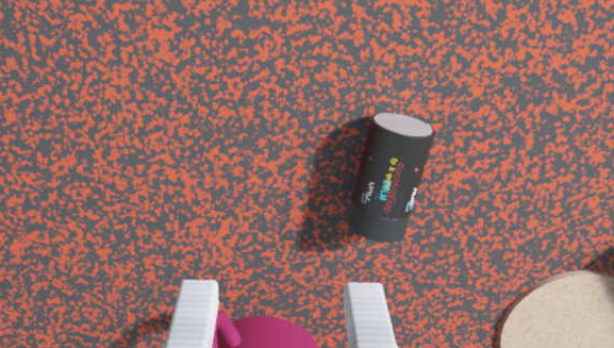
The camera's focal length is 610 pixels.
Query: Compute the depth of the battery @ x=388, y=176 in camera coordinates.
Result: approx. 305 millimeters
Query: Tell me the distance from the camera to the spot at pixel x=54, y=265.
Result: approx. 352 millimeters
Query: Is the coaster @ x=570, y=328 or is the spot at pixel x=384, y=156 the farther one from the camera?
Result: the coaster @ x=570, y=328
